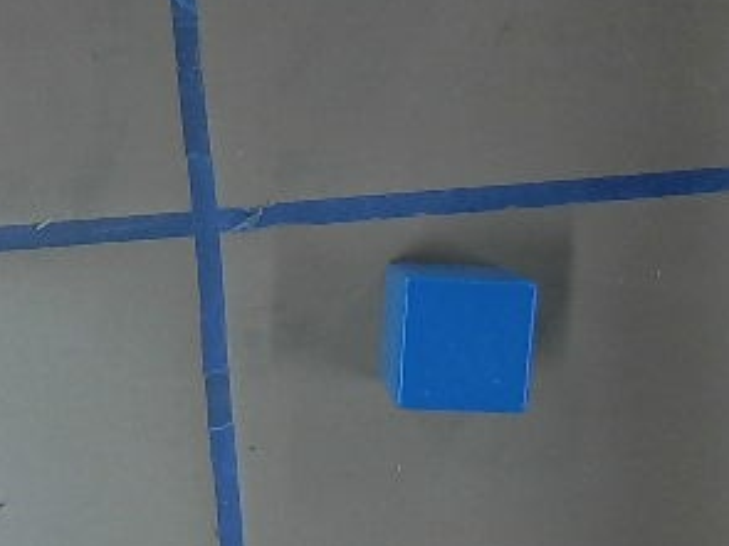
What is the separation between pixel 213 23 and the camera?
448 millimetres

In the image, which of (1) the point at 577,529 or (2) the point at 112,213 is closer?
(2) the point at 112,213

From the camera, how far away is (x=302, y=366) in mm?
467

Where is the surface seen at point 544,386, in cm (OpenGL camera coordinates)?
(7.4, -4.7, -47.9)

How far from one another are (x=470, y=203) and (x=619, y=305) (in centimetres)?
7.4

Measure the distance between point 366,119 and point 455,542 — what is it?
17.9 cm

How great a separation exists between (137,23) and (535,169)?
0.17 m

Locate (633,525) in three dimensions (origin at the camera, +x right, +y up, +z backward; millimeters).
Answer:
(113, -106, -491)

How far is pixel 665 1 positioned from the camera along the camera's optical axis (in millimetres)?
466

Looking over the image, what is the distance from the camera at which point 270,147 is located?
17.93 inches

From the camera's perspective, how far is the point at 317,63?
45.4 cm

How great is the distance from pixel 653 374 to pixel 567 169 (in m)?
0.09

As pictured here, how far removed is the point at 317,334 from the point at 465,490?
0.09m

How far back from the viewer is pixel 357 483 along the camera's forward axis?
0.47 metres

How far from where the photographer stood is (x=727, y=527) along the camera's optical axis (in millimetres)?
495

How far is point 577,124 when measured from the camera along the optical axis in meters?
0.47

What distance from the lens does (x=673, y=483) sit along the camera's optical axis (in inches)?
19.30

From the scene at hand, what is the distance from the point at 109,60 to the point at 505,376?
0.19m

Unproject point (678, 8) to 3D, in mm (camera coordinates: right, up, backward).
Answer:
(122, 103, -467)

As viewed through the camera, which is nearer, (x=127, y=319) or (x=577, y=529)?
(x=127, y=319)

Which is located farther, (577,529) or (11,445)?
(577,529)
